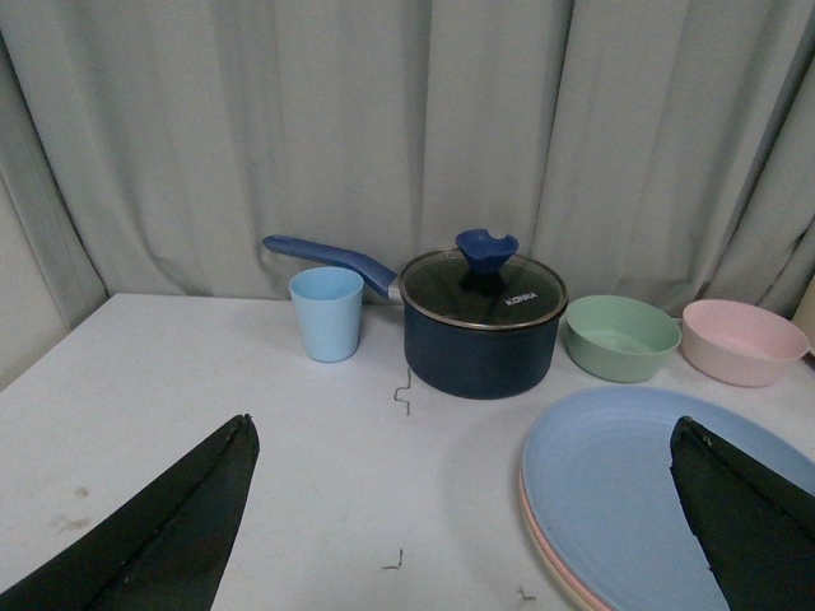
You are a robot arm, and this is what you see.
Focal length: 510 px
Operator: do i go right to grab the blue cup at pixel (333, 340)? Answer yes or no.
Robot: no
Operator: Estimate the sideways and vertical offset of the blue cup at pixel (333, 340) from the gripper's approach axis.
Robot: 3.4 inches left, 8.7 inches down
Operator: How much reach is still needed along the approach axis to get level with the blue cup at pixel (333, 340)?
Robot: around 14.5 inches
